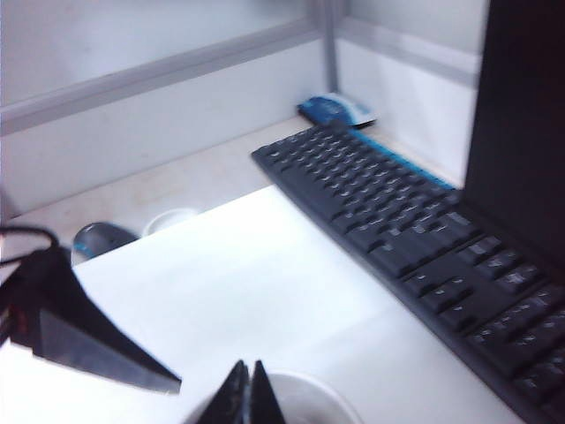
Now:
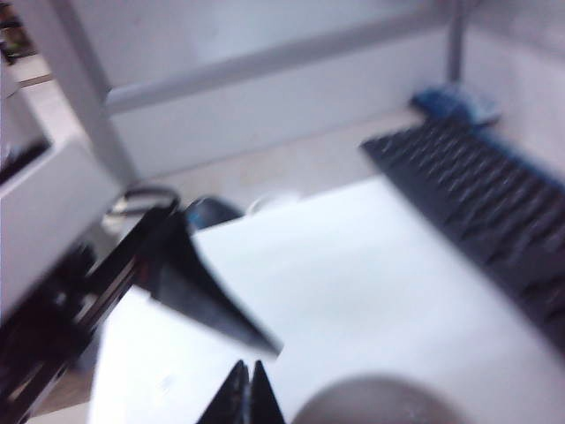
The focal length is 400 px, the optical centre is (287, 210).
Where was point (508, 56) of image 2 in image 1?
[375, 61]
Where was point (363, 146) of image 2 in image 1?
[255, 153]
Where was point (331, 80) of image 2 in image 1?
[218, 92]
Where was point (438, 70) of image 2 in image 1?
[318, 77]
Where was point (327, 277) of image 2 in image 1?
[228, 287]
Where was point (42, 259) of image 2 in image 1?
out of view
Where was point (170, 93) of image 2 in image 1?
[43, 115]
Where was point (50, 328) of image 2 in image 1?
moved
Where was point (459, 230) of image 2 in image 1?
[345, 222]
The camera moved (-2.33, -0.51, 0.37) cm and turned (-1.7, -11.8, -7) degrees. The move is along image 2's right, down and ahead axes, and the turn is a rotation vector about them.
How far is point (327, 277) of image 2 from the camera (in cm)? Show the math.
Match in image 1: (228, 287)
Lens distortion: small
Corrected for the turn = (228, 287) rotated by (1.7, 11.8, 7) degrees = (303, 271)
Shift in x = 303 - 327 = -24 px
Pixels from centre = 303 - 287 = 16 px
Depth = (focal length × move right - pixels from centre × move ahead) / shift = (400 × (-2.33) - 16 × 0.37) / (-24) = (-932 - 5.92) / (-24) = -937.92 / (-24) = 39.1 cm
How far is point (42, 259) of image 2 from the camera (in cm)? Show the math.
Match in image 1: out of view, so can't triangulate
Depth ≈ 10.2 cm
